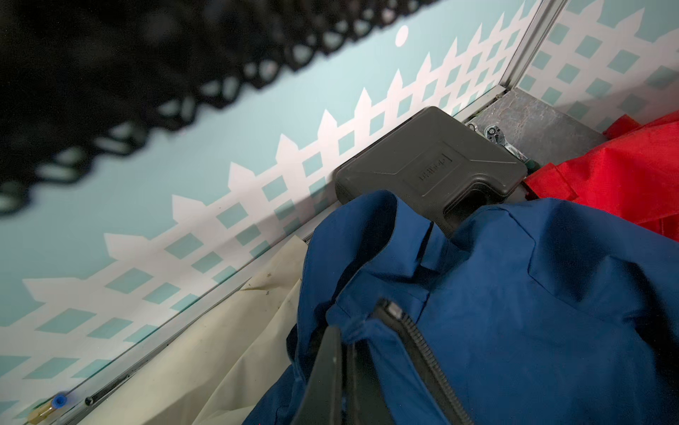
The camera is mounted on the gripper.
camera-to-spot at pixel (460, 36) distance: 36.1 centimeters
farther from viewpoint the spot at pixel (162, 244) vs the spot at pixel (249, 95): the spot at pixel (162, 244)
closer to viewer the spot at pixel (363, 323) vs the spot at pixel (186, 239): the spot at pixel (363, 323)
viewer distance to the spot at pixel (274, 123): 25.0 centimeters
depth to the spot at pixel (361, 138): 36.8 centimeters
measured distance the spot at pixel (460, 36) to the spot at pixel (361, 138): 20.8 centimeters
